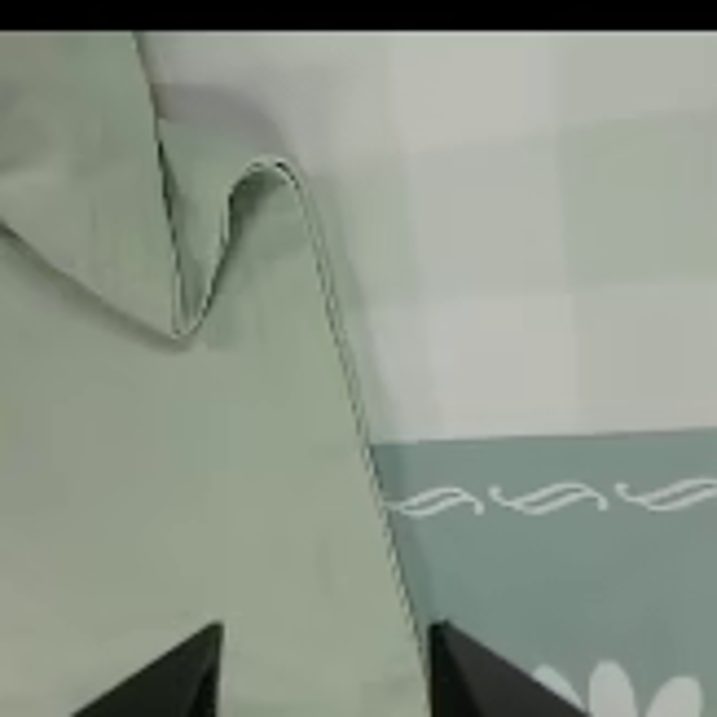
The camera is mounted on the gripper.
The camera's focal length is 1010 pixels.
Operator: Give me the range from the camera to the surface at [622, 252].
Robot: 27.5 cm
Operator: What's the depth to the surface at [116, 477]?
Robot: 34.5 cm
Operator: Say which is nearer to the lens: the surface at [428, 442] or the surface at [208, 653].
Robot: The surface at [208, 653]
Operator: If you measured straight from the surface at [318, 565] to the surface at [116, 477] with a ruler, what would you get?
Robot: 7.7 cm
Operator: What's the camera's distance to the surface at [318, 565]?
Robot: 33.3 cm
